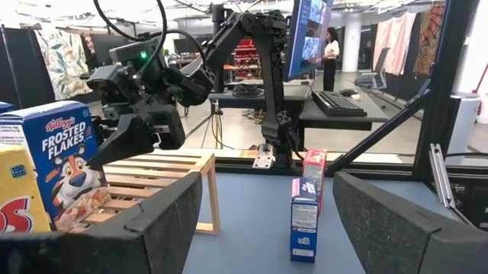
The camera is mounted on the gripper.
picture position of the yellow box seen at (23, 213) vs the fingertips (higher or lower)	Lower
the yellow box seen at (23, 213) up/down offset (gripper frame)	0.039 metres down
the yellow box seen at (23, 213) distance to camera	0.150 metres
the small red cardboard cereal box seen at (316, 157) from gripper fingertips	0.419 metres
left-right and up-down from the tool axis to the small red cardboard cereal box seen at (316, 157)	0.132 metres right, then 0.152 metres down
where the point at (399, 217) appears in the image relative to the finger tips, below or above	Below
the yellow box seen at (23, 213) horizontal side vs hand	Left
